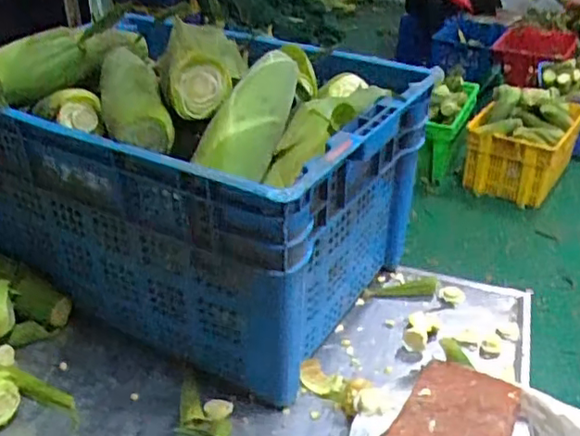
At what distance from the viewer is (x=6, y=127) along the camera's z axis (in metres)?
0.698

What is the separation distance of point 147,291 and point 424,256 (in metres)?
1.758

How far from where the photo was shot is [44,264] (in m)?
0.817

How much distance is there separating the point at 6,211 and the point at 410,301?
57.1cm

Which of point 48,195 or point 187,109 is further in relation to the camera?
point 48,195

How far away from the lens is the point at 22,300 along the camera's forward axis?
2.672 ft

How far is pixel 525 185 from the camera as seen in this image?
8.531 feet

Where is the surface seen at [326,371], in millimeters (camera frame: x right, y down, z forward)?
(46, 194, 773)

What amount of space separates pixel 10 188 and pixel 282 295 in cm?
39.0

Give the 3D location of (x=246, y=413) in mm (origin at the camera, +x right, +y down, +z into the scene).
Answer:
(-50, 229, 715)

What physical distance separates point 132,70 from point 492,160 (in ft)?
6.899

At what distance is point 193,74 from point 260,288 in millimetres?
228

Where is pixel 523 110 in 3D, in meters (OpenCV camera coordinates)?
(1.008, -0.461, 2.626)

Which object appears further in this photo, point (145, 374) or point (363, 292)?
point (363, 292)

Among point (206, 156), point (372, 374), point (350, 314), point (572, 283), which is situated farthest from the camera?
point (572, 283)

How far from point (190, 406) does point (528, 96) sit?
238.9 centimetres

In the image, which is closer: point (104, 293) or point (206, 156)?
point (206, 156)

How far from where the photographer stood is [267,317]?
2.155ft

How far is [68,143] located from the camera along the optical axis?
2.134 ft

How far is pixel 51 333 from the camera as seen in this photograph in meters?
0.821

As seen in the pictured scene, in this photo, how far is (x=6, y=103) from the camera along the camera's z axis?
68.4 centimetres

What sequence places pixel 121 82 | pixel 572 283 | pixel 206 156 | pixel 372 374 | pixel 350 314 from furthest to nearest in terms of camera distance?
1. pixel 572 283
2. pixel 350 314
3. pixel 372 374
4. pixel 121 82
5. pixel 206 156

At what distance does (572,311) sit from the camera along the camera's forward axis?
2097 millimetres
